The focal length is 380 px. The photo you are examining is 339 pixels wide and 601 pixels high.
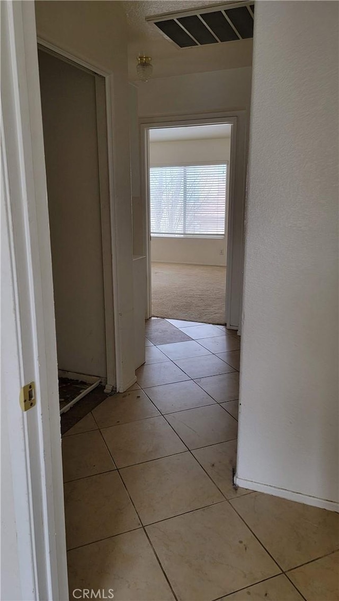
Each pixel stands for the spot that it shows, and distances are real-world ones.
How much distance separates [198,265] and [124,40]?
5.95 meters

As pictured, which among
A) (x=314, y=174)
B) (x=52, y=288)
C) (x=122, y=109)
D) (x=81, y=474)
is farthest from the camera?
(x=122, y=109)

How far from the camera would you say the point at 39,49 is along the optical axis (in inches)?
74.5

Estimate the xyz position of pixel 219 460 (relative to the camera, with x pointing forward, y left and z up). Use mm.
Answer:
(1982, -259, -832)

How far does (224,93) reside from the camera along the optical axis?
352 cm

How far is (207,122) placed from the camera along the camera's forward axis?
3.66 metres

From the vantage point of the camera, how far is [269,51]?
1410 mm

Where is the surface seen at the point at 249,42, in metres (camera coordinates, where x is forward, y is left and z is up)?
(2.85, -0.59, 1.93)

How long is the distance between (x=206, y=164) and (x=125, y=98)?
5413mm

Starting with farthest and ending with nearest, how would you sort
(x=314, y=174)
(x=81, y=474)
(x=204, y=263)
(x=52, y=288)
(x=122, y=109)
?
(x=204, y=263) → (x=122, y=109) → (x=81, y=474) → (x=314, y=174) → (x=52, y=288)

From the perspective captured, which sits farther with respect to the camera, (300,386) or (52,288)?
(300,386)

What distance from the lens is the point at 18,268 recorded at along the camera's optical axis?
2.50 ft

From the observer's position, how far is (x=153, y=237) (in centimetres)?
848

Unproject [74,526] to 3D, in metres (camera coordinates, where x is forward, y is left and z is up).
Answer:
(1.57, 0.39, -0.93)

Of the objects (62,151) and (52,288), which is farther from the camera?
(62,151)

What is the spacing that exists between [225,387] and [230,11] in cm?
246

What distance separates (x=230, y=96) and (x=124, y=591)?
12.1 feet

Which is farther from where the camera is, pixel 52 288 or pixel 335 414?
pixel 335 414

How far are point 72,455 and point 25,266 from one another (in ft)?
5.02

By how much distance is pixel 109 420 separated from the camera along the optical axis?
2.34m

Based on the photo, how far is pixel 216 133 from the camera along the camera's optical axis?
688 cm

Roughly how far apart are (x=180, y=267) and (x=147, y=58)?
5204 mm

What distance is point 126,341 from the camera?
8.84 ft
